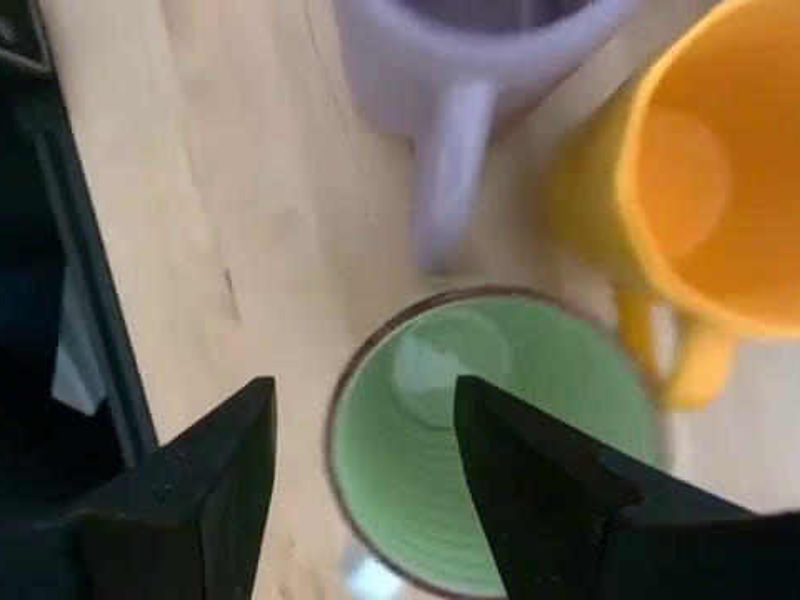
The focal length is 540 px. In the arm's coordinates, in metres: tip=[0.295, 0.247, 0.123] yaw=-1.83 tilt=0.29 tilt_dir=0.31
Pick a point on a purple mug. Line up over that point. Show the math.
Purple mug: pixel (452, 60)
Where the gripper would land: (382, 359)
Error right in the image: about 0.015 m
Error up in the image: about 0.074 m
Image right, in the arm's axes = (cos(yaw), sin(yaw)) = (cos(-1.83), sin(-1.83)) = (-0.256, -0.967)
Image up, in the arm's axes = (-sin(yaw), cos(yaw)) = (0.967, -0.256)
Move = error right * image right + error up * image up = 0.015 * (-0.256, -0.967) + 0.074 * (0.967, -0.256) = (0.068, -0.033) m
Target = tip + move = (0.295, 0.247) + (0.068, -0.033) = (0.363, 0.214) m
Length of the move = sqrt(0.068^2 + (-0.033)^2) = 0.076 m
Lined up already (within 0.02 m)? 0.076 >= 0.02, so no
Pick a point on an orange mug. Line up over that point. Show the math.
Orange mug: pixel (704, 184)
Where the gripper would land: (382, 359)
Error right in the image: about 0.122 m
Error up in the image: about 0.054 m
Image right, in the arm's axes = (cos(yaw), sin(yaw)) = (cos(-1.83), sin(-1.83)) = (-0.256, -0.967)
Image up, in the arm's axes = (-sin(yaw), cos(yaw)) = (0.967, -0.256)
Move = error right * image right + error up * image up = 0.122 * (-0.256, -0.967) + 0.054 * (0.967, -0.256) = (0.021, -0.132) m
Target = tip + move = (0.295, 0.247) + (0.021, -0.132) = (0.316, 0.115) m
Length of the move = sqrt(0.021^2 + (-0.132)^2) = 0.134 m
Lined up already (within 0.02 m)? 0.134 >= 0.02, so no
